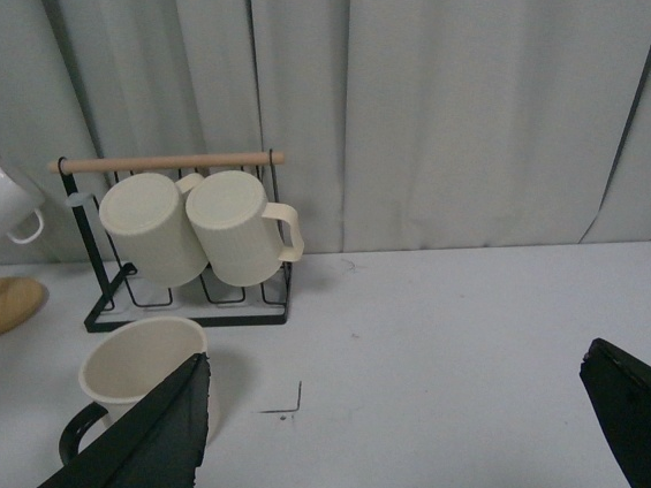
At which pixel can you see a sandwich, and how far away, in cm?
I don't see a sandwich.
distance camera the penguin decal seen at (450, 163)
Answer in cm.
I can't spot any penguin decal.
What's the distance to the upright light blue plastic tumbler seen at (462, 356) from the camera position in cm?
I'd need a view that shows the upright light blue plastic tumbler, and this one doesn't.
How much distance lies between the cup seen at (145, 368) and point (588, 112), point to point in cm?
They're about 53.2 centimetres apart.
